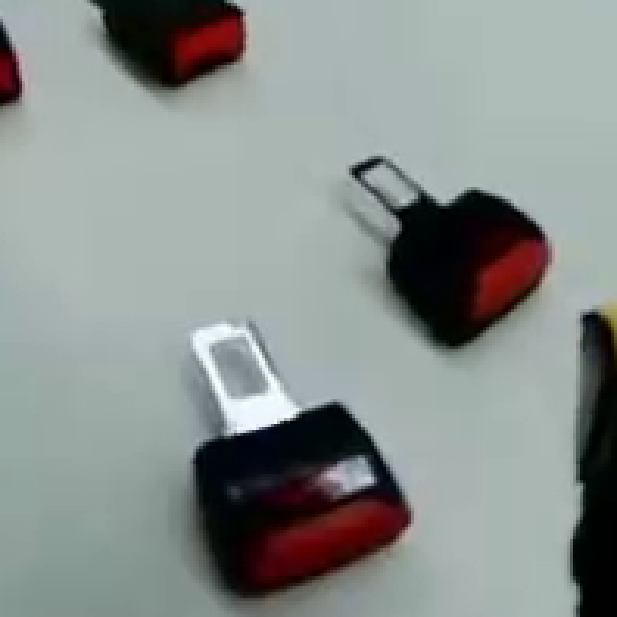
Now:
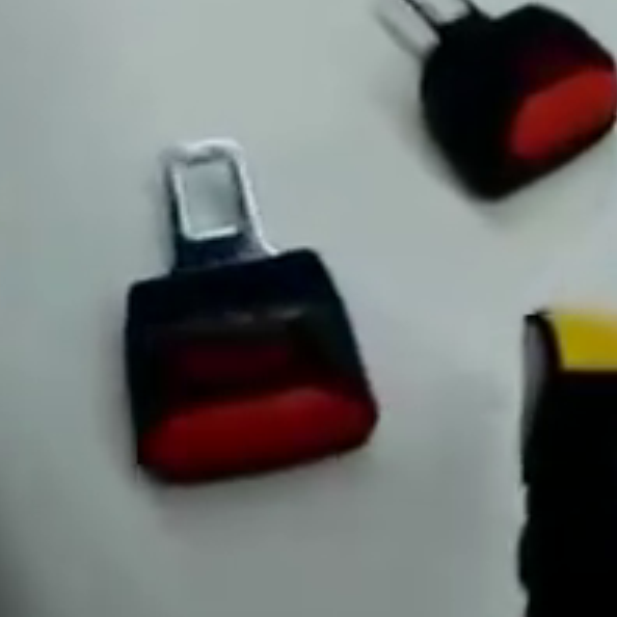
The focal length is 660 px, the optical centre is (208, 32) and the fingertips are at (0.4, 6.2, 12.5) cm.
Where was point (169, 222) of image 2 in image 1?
[206, 394]
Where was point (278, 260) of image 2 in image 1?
[312, 413]
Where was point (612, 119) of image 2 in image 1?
[541, 277]
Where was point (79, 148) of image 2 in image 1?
[102, 330]
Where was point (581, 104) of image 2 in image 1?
[521, 270]
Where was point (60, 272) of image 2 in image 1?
[112, 442]
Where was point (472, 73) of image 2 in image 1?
[436, 253]
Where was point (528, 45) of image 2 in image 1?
[475, 225]
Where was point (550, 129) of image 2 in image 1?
[500, 292]
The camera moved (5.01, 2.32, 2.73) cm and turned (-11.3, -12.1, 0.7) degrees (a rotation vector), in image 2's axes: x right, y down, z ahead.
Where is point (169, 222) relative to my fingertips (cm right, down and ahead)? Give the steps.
In image 1: (206, 394)
Lens distortion: large, but it has little effect on this depth
Without the rotation = (206, 394) rotated by (11.3, 12.1, -0.7) degrees = (346, 244)
Shift in x = 346 - 169 = 177 px
Pixels from centre = 346 - 208 = 138 px
Depth = (focal length · move right - pixels from centre · move ahead) / shift = (660 · 5.01 - 138 · 2.73) / 177 = (3306.6 - 376.74) / 177 = 2929.86 / 177 = 16.6 cm
Right of the camera ≈ -1.0 cm
Down from the camera ≈ 5.0 cm
From the fingertips = (right, down, depth) - fingertips = (-1.0, 5.0, 16.6) - (0.4, 6.2, 12.5) = (-1.4, -1.2, 4.1) cm
Is that point where the fingertips would close? no
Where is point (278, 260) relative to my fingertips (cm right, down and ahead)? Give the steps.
In image 1: (312, 413)
Lens distortion: too large to triangulate
Depth ≈ 13.9 cm
Right of the camera ≈ 1.5 cm
Down from the camera ≈ 5.0 cm
From the fingertips = (right, down, depth) - fingertips = (1.5, 5.0, 13.9) - (0.4, 6.2, 12.5) = (1.1, -1.2, 1.4) cm
Is that point where the fingertips would close? maybe
